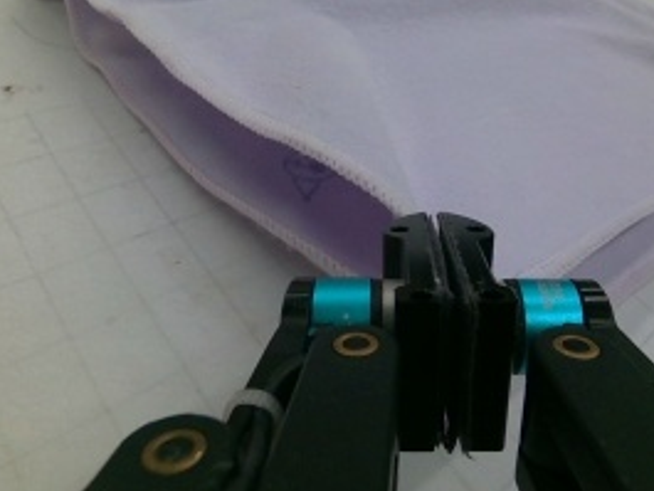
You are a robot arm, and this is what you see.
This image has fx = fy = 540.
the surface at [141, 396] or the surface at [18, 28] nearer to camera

The surface at [141, 396].

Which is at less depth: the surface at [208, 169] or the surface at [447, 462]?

The surface at [447, 462].

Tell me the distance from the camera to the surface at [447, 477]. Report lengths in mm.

132 mm.

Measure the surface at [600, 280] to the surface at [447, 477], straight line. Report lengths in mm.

96 mm.

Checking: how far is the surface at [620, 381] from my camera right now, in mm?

61 mm.

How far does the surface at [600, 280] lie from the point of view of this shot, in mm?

183 mm.

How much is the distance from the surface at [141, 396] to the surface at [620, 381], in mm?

112 mm.

